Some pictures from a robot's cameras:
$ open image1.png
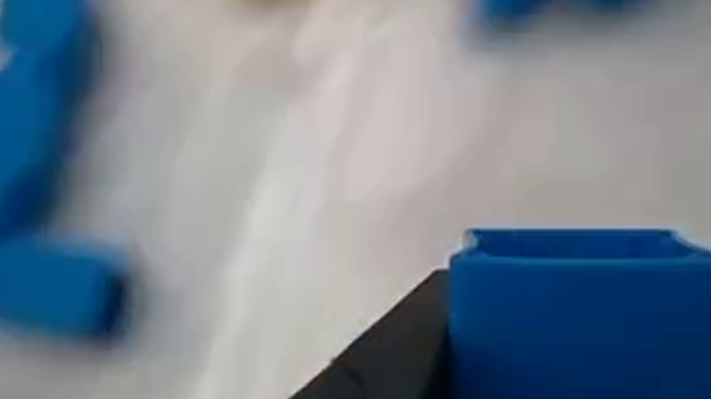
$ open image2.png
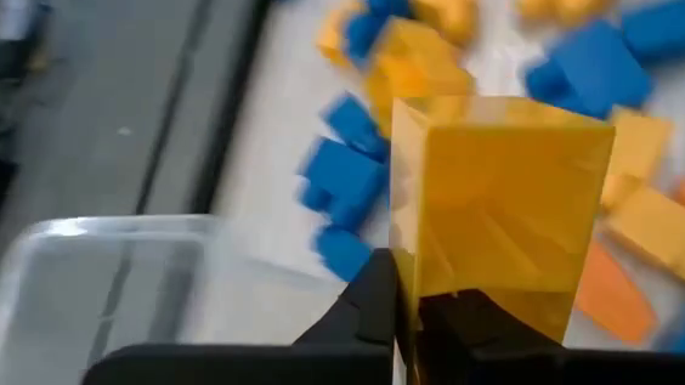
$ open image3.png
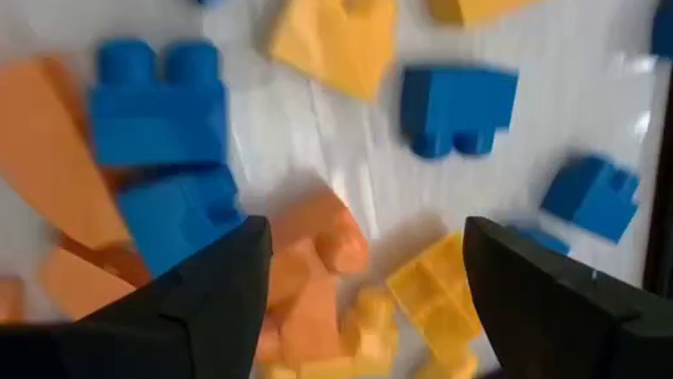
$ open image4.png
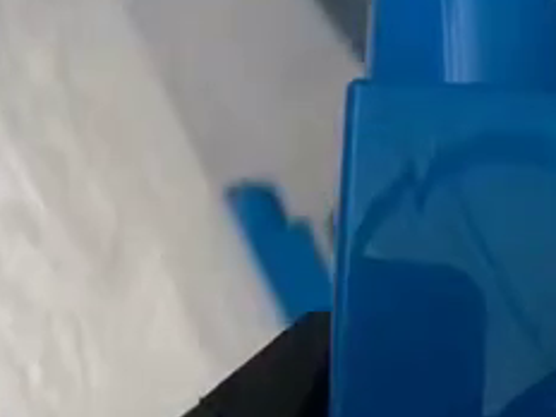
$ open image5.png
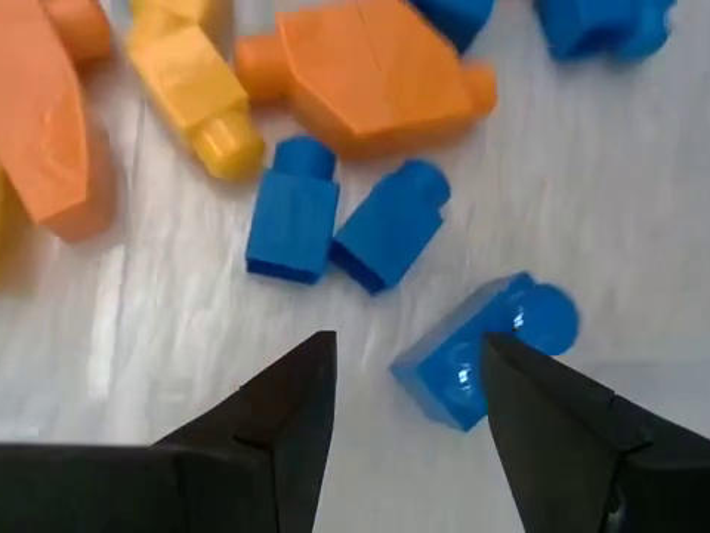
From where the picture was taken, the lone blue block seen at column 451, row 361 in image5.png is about 18 cm away.
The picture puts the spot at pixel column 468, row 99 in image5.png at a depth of 22 cm.
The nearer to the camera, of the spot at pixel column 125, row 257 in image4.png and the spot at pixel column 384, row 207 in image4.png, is the spot at pixel column 384, row 207 in image4.png.
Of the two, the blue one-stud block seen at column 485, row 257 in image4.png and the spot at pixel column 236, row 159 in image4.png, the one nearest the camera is the blue one-stud block seen at column 485, row 257 in image4.png.
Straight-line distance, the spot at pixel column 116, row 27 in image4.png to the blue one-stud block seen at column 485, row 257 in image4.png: 28 cm.
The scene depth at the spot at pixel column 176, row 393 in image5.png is 20 cm.
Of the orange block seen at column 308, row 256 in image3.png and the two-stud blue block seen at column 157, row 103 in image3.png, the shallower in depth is the two-stud blue block.
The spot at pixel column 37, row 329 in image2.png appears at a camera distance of 25 cm.
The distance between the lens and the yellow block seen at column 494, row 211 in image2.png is 7 cm.
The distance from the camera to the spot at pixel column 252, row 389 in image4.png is 8 cm.
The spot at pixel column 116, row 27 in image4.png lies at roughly 33 cm from the camera.
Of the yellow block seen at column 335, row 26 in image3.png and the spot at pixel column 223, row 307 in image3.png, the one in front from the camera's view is the spot at pixel column 223, row 307 in image3.png.
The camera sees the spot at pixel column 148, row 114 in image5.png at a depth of 21 cm.
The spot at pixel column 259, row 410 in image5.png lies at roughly 7 cm from the camera.
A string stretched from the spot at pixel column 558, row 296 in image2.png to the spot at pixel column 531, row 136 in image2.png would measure 4 cm.
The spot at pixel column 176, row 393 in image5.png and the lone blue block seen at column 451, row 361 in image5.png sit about 11 cm from each other.
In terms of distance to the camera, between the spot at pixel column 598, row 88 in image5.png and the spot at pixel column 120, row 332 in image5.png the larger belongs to the spot at pixel column 598, row 88 in image5.png.
